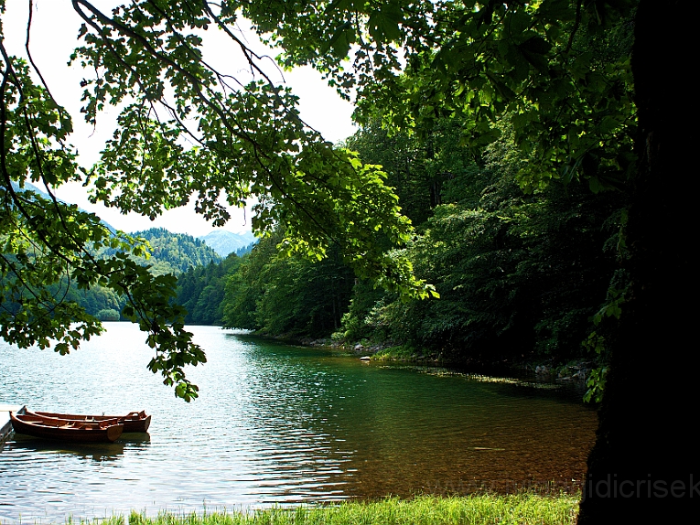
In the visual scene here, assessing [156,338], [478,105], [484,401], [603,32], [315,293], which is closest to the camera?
[603,32]

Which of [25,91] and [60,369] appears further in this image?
[60,369]

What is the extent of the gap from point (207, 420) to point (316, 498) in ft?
27.5

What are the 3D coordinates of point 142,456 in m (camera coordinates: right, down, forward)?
(-4.92, 4.61, 12.79)

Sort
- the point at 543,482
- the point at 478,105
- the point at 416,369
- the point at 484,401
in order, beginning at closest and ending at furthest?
the point at 478,105 < the point at 543,482 < the point at 484,401 < the point at 416,369

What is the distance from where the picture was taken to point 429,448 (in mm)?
12771

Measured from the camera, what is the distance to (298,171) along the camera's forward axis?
523 cm

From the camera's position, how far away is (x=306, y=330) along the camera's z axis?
5996 centimetres

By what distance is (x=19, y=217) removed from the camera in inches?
199

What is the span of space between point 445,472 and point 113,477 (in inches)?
267

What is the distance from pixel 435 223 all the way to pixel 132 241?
1010 inches

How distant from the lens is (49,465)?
12.1m

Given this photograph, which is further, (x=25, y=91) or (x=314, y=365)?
(x=314, y=365)

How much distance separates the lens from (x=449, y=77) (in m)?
3.40

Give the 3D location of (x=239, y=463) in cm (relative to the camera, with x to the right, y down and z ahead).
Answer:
(-245, 443, 1200)

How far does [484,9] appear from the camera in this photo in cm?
240

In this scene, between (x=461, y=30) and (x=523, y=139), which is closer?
(x=461, y=30)

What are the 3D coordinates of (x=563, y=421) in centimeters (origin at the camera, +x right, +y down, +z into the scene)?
(576, 430, 1519)

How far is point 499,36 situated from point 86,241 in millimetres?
3423

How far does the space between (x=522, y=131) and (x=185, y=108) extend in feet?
11.4

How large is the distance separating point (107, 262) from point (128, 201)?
319 cm

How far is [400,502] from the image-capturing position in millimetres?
8038

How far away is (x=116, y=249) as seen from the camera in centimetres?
453
